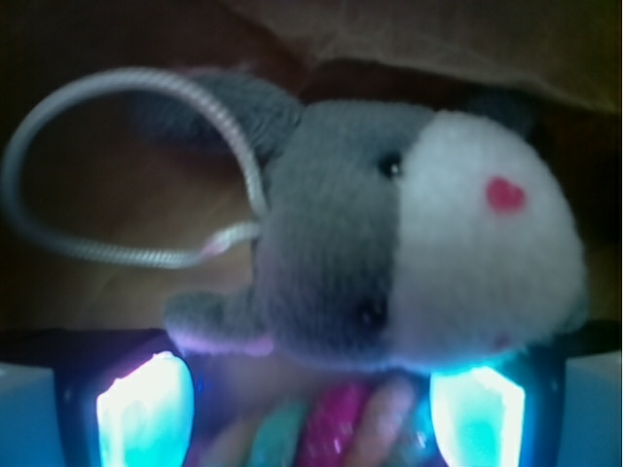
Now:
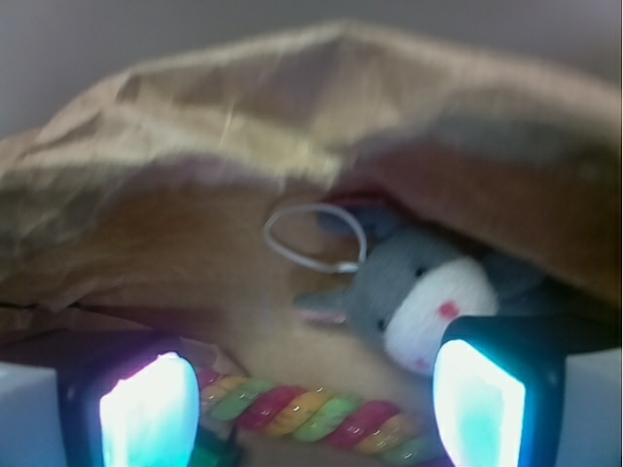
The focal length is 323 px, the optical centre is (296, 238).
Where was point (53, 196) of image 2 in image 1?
out of view
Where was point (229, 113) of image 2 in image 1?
out of view
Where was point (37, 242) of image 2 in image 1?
out of view
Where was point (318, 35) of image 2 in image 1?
out of view
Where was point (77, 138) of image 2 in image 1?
out of view
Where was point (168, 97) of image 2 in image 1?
out of view
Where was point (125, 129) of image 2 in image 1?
out of view
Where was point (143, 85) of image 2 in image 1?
out of view
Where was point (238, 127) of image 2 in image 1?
out of view
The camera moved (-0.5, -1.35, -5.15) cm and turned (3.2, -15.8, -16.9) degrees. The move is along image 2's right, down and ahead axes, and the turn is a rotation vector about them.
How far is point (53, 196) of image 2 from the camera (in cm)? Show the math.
Match in image 1: out of view, so can't triangulate
Depth: about 4.9 cm
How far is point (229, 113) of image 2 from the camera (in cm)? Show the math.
Match in image 1: out of view, so can't triangulate
Depth: about 5.3 cm
